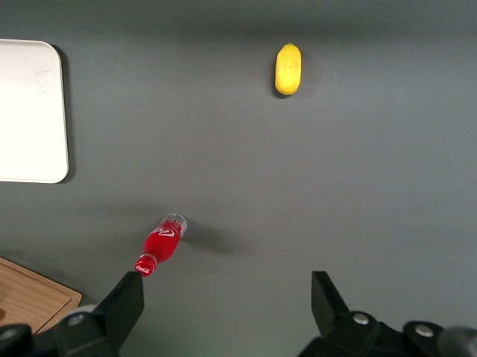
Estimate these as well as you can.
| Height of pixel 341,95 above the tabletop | 0.000 meters |
